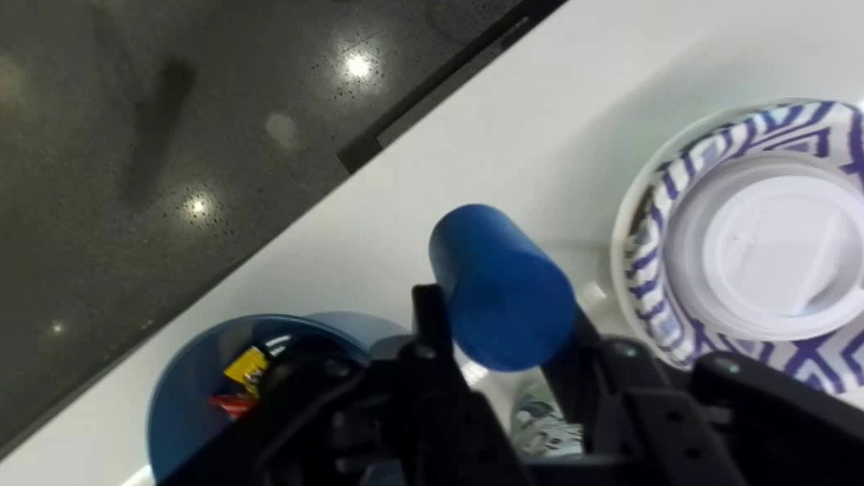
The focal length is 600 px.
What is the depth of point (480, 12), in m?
1.173
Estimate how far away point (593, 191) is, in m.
0.369
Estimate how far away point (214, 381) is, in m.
0.405
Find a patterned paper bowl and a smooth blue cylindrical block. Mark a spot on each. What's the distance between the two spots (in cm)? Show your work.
Patterned paper bowl: pixel (820, 132), depth ≈ 28.8 cm
Smooth blue cylindrical block: pixel (505, 286), depth ≈ 14.5 cm
Difference across the image ≈ 19.0 cm
Depth difference = 28.8 − 14.5 = 14.3 cm
Total distance = √(difference across the image² + depth difference²) = √(19.0² + 14.3²) = 23.8 cm
